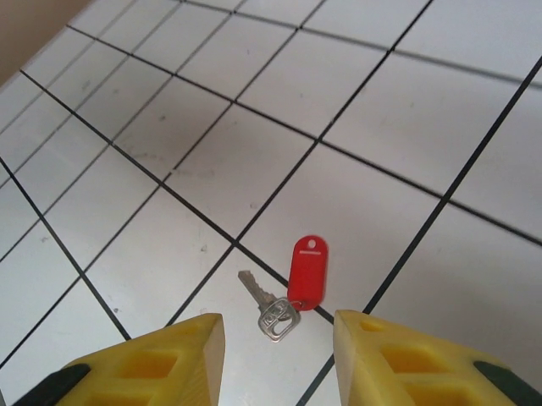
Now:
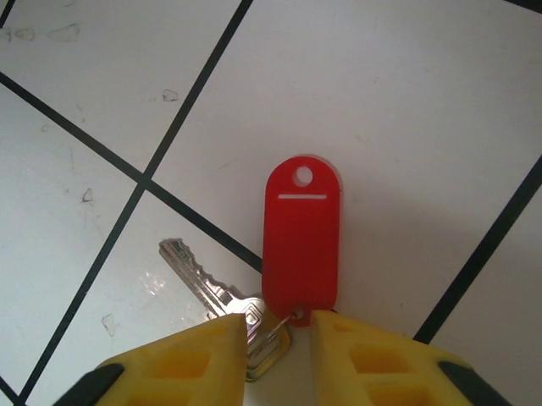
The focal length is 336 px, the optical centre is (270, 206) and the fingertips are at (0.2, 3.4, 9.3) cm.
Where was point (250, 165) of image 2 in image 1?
[287, 238]
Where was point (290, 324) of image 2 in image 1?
[299, 310]
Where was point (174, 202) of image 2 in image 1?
[249, 253]
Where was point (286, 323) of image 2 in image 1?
[297, 310]
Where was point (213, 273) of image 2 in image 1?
[264, 287]
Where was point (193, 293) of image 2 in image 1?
[253, 296]
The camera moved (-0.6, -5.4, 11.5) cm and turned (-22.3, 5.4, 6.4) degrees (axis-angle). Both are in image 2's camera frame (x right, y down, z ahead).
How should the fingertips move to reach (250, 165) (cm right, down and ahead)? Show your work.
Match in image 1: (287, 238)
Lens distortion: small
With the camera's turn undone = (287, 238) rotated by (22.3, -5.4, -6.4) degrees = (251, 104)
Shift in y = 104 − 165 = -61 px
Pixels from centre = 104 − 206 = -102 px
Depth = (focal length × move down − pixels from centre × move ahead) ÷ shift = (336 × (-5.4) − (-102) × 11.5) ÷ (-61) = (-1814.4 − (-1173)) ÷ (-61) = -641.4 ÷ (-61) = 10.5 cm
Right of the camera = (x − centre x) × depth ÷ focal length = (250 − 270) × 10.5 ÷ 336 = -0.6 cm
Down from the camera = (y − centre y) × depth ÷ focal length = (165 − 206) × 10.5 ÷ 336 = -1.3 cm
From the fingertips = (right, down, depth) − fingertips = (-0.6, -1.3, 10.5) − (0.2, 3.4, 9.3) = (-0.8, -4.7, 1.2) cm
Between the fingers? no
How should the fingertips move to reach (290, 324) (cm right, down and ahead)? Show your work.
Match in image 1: (299, 310)
Lens distortion: small
With the camera's turn undone = (299, 310) rotated by (22.3, -5.4, -6.4) degrees = (270, 174)
Shift in y = 174 − 324 = -150 px
Pixels from centre = 174 − 206 = -32 px
Depth = (focal length × move down − pixels from centre × move ahead) ÷ shift = (336 × (-5.4) − (-32) × 11.5) ÷ (-150) = (-1814.4 − (-368)) ÷ (-150) = -1446.4 ÷ (-150) = 9.6 cm
Right of the camera = (x − centre x) × depth ÷ focal length = (290 − 270) × 9.6 ÷ 336 = 0.6 cm
Down from the camera = (y − centre y) × depth ÷ focal length = (324 − 206) × 9.6 ÷ 336 = 3.4 cm
From the fingertips = (right, down, depth) − fingertips = (0.6, 3.4, 9.6) − (0.2, 3.4, 9.3) = (0.4, 0.0, 0.3) cm
Between the fingers? yes
